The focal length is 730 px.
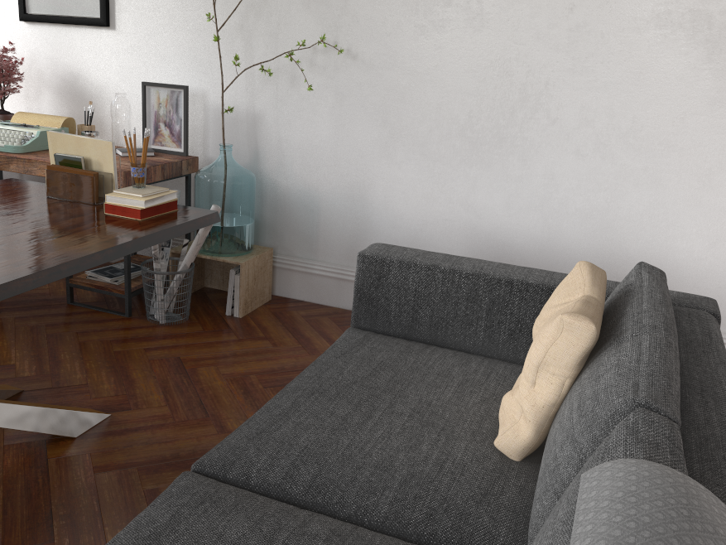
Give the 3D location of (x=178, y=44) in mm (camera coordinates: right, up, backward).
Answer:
(-1011, 1249, -3994)

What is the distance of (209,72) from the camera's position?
397cm

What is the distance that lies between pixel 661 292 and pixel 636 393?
2.37ft

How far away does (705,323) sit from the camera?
2.22 metres

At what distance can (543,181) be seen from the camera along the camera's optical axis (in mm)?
3507

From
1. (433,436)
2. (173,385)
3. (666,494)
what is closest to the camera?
(666,494)

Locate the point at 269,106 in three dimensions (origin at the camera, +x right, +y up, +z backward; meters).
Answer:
(-0.50, 0.88, -3.90)

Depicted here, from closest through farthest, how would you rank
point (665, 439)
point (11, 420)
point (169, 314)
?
point (665, 439)
point (11, 420)
point (169, 314)

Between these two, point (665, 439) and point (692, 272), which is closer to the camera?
point (665, 439)

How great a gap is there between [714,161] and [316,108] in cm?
190

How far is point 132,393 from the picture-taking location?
2.89 m

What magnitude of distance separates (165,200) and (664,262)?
7.36 feet

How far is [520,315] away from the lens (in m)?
2.56

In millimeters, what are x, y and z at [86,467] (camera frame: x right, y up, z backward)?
(-905, -638, -2375)

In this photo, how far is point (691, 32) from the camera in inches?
124

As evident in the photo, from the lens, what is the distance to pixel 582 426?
1532mm

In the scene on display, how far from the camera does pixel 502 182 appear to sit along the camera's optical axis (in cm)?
358

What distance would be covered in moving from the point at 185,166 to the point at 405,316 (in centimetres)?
174

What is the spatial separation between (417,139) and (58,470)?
2241mm

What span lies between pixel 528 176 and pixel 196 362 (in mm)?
1773

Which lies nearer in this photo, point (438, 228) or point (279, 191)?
point (438, 228)

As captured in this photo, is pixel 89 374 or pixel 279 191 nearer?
pixel 89 374

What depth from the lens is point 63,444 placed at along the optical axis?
250 centimetres
